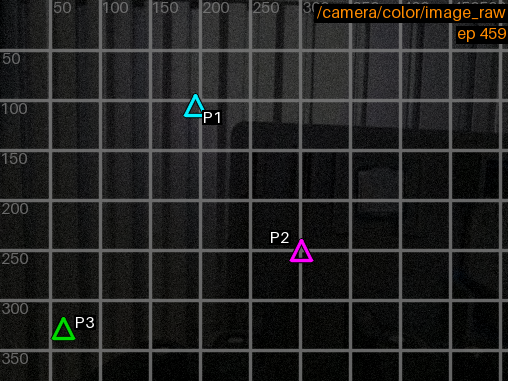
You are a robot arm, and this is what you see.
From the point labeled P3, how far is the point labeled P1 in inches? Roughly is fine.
8 inches

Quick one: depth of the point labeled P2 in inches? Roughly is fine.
12 inches

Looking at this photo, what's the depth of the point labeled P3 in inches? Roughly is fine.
13 inches

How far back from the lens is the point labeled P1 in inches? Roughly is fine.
12 inches

